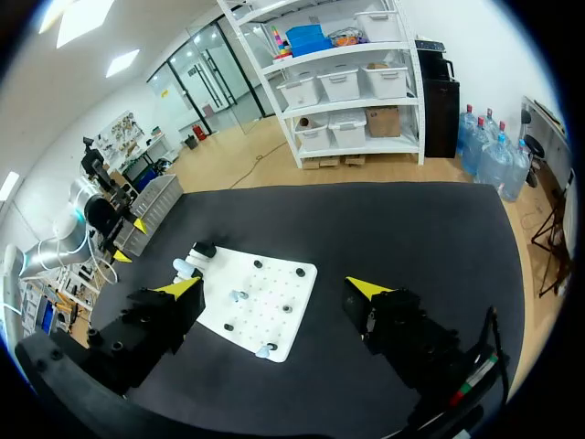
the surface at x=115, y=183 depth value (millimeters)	1746
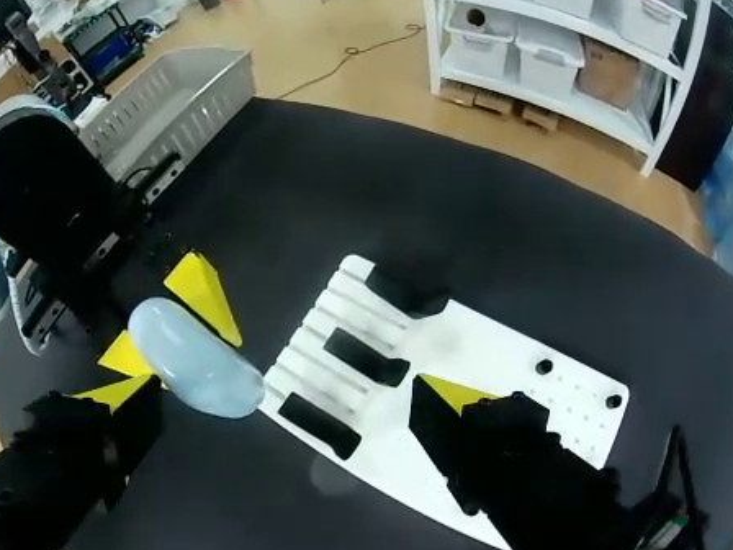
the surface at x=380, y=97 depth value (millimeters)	1573
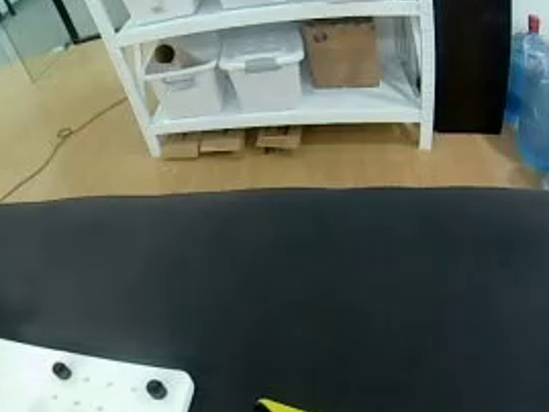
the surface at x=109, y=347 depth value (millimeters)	301
